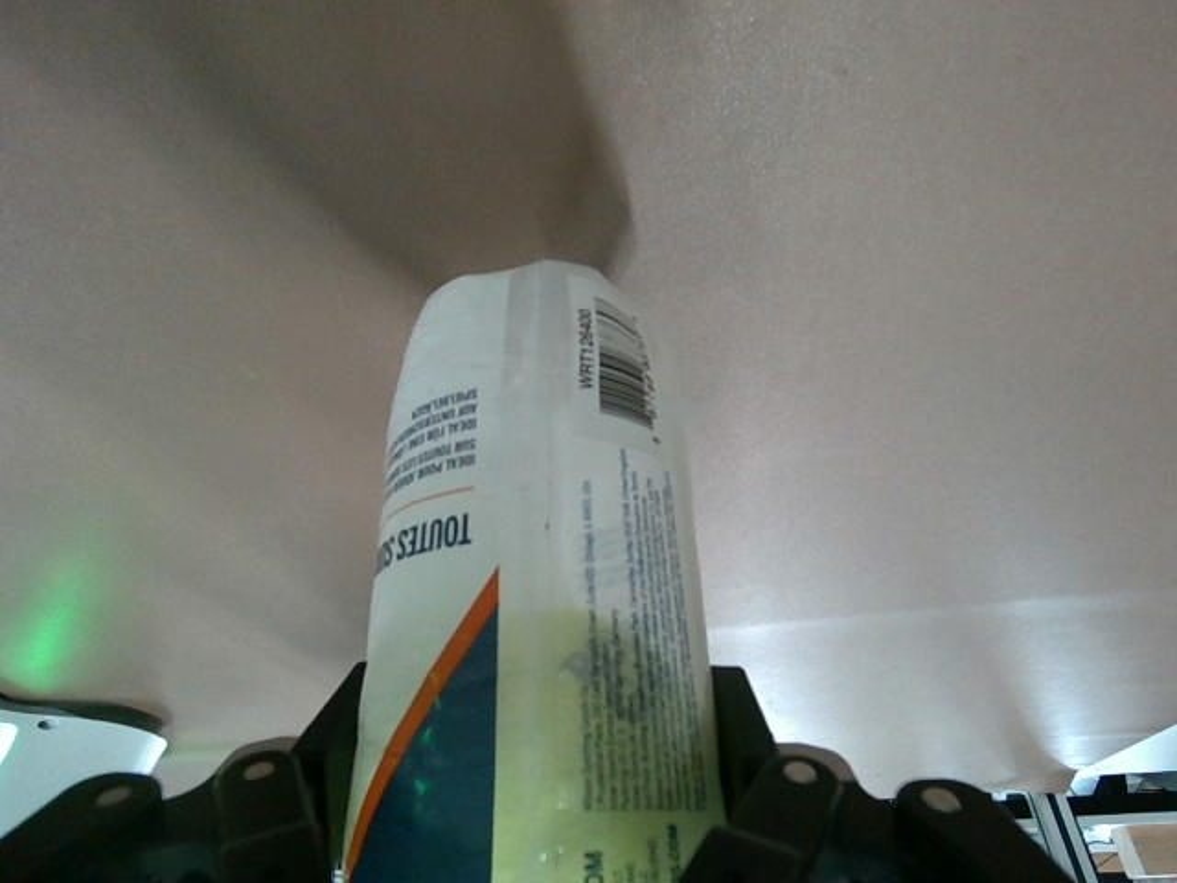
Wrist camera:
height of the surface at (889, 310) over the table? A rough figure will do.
0.00 metres
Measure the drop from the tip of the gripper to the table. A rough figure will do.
0.12 metres
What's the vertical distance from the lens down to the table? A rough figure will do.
0.16 metres
